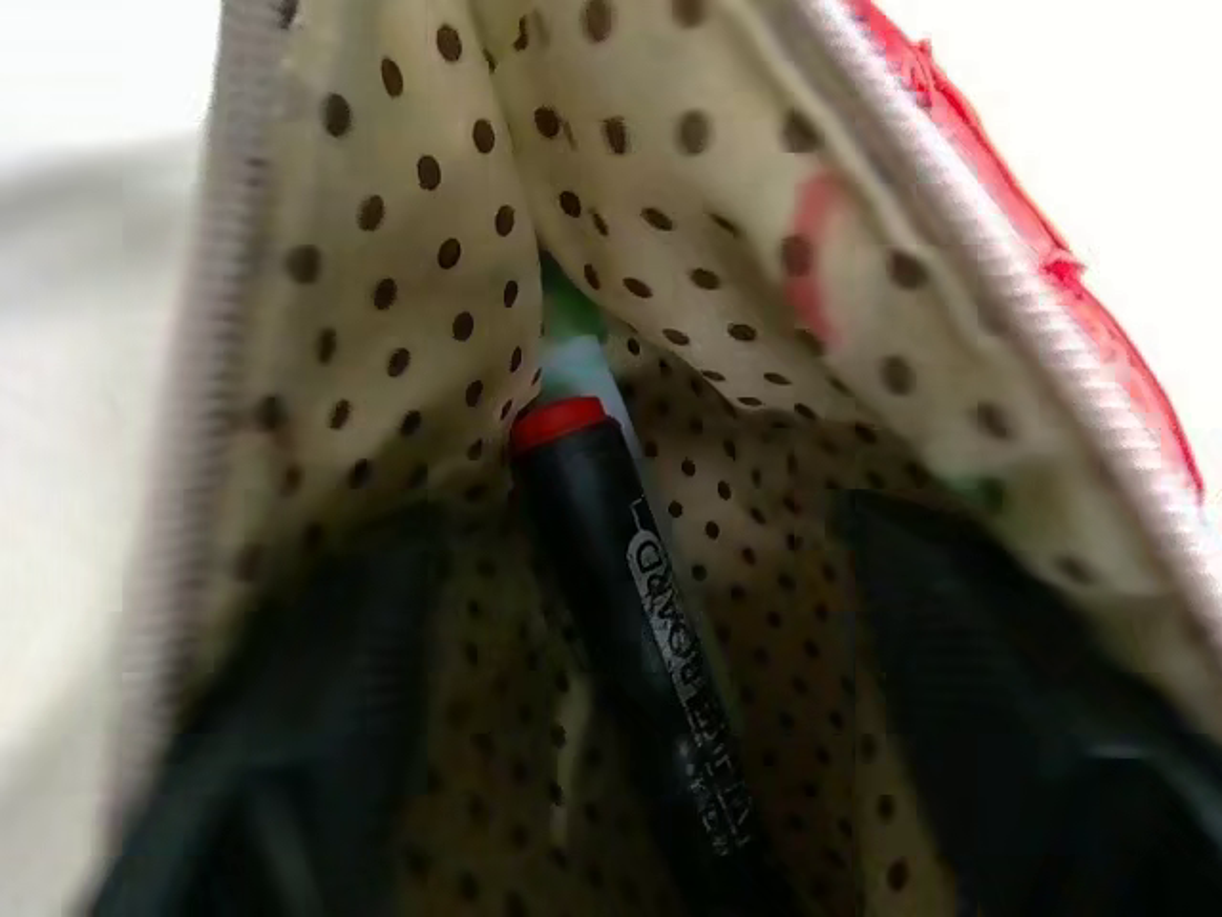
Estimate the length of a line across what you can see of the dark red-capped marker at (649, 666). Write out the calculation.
Physical size ~ 1.7 cm
Opposite edges: (598, 686), (700, 648)
Size in pixels = sqrt((700 - 598)**2 + (686 - 648)**2) = 109 px
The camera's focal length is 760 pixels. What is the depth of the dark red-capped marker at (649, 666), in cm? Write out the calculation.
Depth = focal length * physical size / size in pixels = 760 * 1.7 / 109 = 11.9 cm
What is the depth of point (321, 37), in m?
0.061
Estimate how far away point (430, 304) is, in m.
0.086
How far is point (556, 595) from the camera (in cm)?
12.7
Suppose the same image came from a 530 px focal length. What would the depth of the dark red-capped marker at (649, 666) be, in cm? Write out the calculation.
Depth = focal length * physical size / size in pixels = 530 * 1.7 / 109 = 8.3 cm
